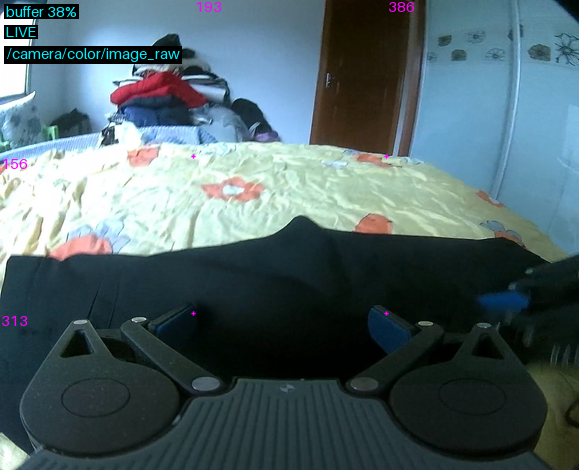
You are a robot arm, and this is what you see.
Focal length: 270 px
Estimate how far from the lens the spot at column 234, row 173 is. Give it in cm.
44.6
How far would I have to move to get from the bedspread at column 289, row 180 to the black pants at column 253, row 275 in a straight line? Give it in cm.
28.3
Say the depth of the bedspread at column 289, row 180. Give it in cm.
43.2
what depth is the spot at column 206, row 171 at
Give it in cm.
44.6
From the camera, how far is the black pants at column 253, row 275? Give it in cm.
17.8
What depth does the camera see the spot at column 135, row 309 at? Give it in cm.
14.2
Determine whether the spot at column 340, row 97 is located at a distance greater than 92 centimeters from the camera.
yes
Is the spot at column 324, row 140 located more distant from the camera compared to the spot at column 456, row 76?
yes
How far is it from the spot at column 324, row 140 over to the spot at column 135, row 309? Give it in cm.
247.1
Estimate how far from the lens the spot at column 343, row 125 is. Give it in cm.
231.4
